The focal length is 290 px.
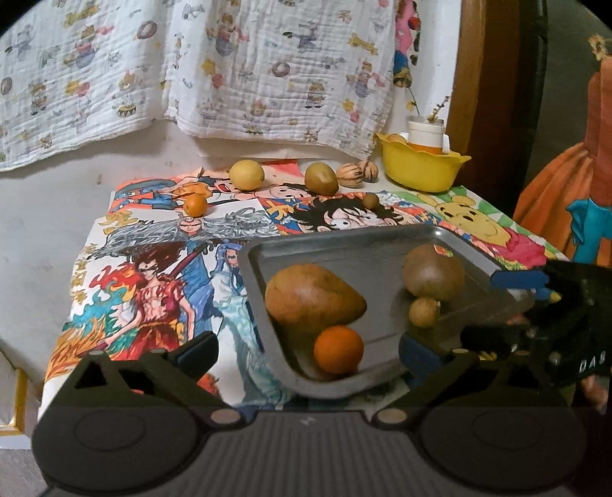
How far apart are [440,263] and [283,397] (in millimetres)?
180

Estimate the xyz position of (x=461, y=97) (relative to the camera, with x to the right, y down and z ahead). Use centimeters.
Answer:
(38.4, -42.2, 54.7)

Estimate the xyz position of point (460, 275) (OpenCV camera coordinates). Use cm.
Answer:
(14.7, 1.0, 24.8)

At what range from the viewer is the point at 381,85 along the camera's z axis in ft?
1.71

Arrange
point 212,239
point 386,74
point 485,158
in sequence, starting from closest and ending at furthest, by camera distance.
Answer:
1. point 212,239
2. point 386,74
3. point 485,158

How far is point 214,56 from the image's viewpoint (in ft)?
1.15

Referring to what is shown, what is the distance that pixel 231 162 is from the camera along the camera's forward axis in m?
0.52

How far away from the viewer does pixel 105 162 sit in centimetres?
40.9

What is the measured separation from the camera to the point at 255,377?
18.3 cm

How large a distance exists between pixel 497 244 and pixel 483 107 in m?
0.40

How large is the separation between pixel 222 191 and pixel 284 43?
0.31m

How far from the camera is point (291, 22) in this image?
1.272 ft

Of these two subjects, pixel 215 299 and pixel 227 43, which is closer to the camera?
pixel 215 299

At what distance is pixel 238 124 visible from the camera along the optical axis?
45.4 cm

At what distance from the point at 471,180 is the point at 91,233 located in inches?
32.59

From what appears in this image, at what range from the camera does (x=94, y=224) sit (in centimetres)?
30.0

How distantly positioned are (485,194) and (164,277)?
0.84 metres

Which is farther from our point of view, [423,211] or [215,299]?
[423,211]

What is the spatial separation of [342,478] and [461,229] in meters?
0.44

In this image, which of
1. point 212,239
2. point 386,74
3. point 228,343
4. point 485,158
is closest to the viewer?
point 228,343

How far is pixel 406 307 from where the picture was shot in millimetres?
259

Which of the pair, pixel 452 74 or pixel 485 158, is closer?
pixel 452 74

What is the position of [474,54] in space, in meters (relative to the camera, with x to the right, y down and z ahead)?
(0.407, -0.518, 0.461)
